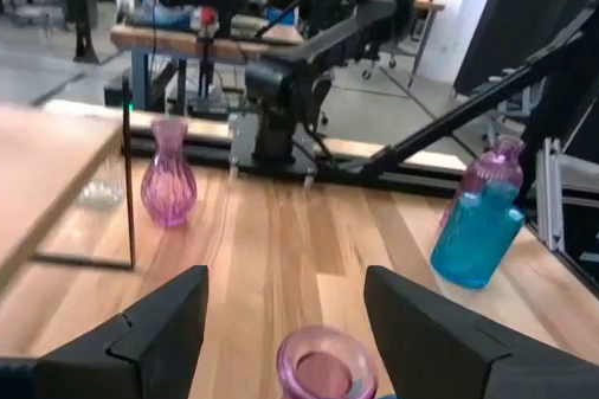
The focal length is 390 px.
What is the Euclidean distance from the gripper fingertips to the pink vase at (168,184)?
12.5 in from the fingertips.
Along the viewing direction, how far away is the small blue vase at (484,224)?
Somewhere near 15.1 in.
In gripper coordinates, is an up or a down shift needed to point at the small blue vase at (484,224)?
Move down.
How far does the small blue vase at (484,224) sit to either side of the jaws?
8.6 in to the right, more or less.
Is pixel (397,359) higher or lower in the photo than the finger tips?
Pixel (397,359) is lower in the photo.
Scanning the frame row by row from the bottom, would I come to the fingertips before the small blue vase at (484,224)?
Yes.
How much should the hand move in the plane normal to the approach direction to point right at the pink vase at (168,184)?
The gripper should go 4.1 in to the left and 2.0 in down.
